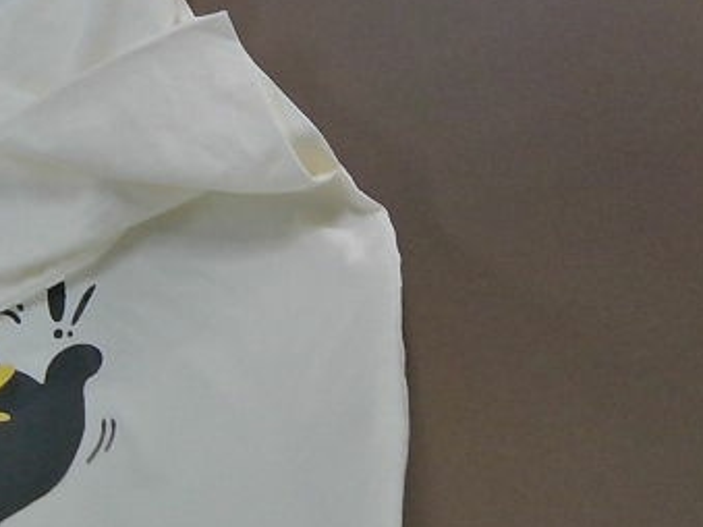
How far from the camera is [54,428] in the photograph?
415mm

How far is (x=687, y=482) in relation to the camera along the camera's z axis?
1.326ft

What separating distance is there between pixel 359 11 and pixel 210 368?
0.613 feet

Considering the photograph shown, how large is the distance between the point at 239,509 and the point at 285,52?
21.6cm

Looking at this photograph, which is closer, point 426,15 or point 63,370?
point 63,370

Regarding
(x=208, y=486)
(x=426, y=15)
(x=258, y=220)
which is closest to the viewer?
(x=208, y=486)

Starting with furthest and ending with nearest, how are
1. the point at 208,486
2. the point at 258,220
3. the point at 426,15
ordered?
the point at 426,15
the point at 258,220
the point at 208,486

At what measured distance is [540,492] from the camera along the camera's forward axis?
0.41m

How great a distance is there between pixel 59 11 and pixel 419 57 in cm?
18.6

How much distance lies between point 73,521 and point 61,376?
62 millimetres

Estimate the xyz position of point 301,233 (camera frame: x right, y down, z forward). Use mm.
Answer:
(-22, -13, 427)

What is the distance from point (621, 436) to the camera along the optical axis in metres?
0.41

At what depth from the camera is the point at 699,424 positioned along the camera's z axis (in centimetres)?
40.8

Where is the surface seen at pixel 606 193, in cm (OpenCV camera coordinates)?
(11.3, -3.1, 43.1)

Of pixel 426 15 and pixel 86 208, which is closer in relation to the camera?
pixel 86 208

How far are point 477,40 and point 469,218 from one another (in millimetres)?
87

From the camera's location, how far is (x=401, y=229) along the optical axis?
44.1cm

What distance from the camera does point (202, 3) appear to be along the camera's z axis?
0.48 meters

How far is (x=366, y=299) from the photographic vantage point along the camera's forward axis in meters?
0.42

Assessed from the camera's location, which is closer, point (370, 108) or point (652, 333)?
point (652, 333)

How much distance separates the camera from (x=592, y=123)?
1.436 feet

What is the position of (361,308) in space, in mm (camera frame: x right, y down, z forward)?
(4, 19, 419)

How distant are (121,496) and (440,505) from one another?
0.14 m
